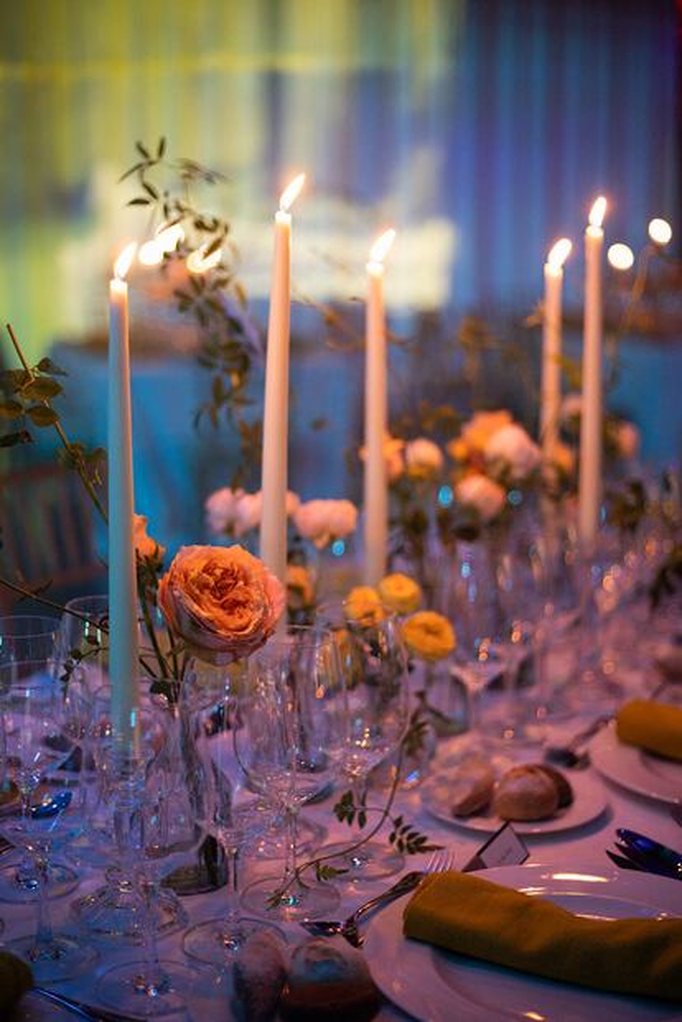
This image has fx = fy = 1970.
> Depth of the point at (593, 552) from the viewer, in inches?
Looks like 71 in.
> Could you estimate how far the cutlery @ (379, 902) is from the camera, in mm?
It's roughly 1270 mm from the lens.
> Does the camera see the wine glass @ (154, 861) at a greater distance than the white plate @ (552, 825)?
no
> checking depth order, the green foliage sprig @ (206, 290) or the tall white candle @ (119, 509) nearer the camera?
The tall white candle.
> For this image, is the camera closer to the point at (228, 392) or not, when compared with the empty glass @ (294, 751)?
no
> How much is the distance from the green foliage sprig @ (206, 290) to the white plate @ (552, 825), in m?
About 0.53 m, straight-line.
